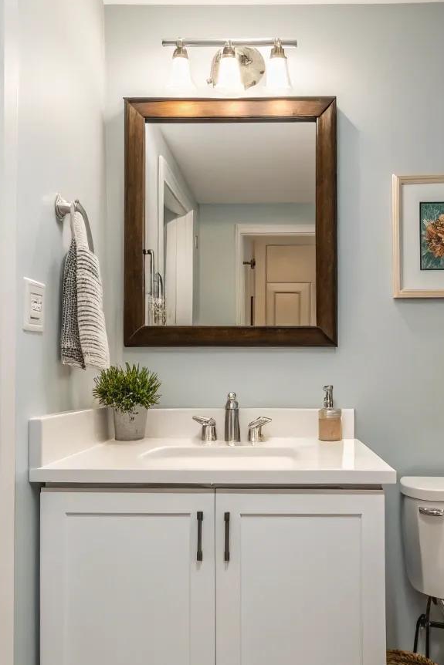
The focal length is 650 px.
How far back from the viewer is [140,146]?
2179mm

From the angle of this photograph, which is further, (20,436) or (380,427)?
(380,427)

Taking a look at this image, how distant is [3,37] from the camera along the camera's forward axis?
1.33 m

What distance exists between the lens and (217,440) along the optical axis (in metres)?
2.05

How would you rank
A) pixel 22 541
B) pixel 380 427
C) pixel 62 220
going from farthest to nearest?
1. pixel 380 427
2. pixel 62 220
3. pixel 22 541

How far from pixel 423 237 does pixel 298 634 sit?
1.29 m

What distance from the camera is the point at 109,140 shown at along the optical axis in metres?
2.21

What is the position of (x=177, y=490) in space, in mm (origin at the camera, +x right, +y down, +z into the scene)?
(-97, 355, 1441)

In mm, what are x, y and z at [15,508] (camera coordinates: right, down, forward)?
(-419, 359, 1327)

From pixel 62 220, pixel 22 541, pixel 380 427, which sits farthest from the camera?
pixel 380 427

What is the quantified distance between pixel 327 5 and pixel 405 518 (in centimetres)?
164

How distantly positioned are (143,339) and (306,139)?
83 centimetres

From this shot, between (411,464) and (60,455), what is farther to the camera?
(411,464)

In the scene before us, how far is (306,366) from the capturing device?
6.89 ft

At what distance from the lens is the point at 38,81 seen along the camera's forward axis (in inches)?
62.0

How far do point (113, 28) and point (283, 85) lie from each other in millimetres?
620

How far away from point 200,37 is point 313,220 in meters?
0.69

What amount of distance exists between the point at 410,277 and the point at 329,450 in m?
0.65

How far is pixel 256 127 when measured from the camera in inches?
85.0

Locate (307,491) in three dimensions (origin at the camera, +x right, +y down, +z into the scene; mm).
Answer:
(192, 357, 1421)

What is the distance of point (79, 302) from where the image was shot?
1.66 meters

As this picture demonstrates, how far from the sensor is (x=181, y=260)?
2145 millimetres

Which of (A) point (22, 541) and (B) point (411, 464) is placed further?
(B) point (411, 464)
